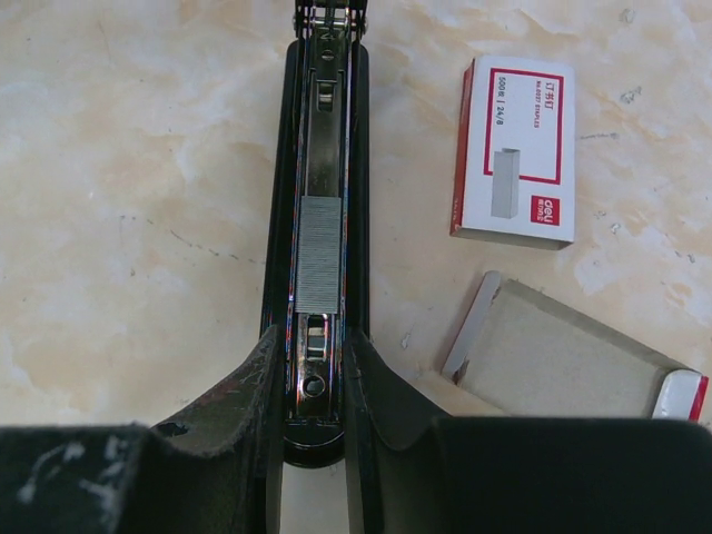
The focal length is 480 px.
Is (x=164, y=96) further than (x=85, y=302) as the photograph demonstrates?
Yes

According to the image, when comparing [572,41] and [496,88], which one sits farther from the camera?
[572,41]

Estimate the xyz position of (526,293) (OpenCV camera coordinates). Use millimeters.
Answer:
(57, 9, 165)

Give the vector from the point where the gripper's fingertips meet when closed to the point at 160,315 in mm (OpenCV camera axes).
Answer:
(-55, -5, 12)

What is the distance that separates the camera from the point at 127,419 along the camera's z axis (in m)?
0.151

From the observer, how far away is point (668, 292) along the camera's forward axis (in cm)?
17.2

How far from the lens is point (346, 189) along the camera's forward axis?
0.463 ft

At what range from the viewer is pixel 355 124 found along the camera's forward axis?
0.501 ft

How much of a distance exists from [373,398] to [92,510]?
0.063m

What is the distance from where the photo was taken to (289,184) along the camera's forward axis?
14.7 cm

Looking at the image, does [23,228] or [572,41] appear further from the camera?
[572,41]

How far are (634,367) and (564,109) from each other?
0.303 ft

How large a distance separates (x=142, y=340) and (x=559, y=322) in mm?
140

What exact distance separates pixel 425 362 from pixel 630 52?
0.153 meters

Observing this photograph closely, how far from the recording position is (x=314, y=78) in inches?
5.78

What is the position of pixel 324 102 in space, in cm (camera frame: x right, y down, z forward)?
(-1.0, -5.0, 14.6)

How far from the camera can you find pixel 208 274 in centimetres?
16.5

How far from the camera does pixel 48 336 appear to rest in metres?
0.157

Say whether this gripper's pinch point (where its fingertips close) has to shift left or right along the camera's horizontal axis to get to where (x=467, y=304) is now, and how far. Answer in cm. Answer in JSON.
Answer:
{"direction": "right", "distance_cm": 4.9}

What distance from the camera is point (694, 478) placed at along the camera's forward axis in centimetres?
3.3

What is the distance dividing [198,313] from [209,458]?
12.7cm

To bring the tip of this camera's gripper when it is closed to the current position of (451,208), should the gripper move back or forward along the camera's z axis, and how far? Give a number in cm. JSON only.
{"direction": "forward", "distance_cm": 2.8}

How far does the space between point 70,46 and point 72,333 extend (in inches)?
4.62

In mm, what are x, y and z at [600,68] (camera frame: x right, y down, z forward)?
(98, -80, 197)

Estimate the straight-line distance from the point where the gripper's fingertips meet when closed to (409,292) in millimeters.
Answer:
37
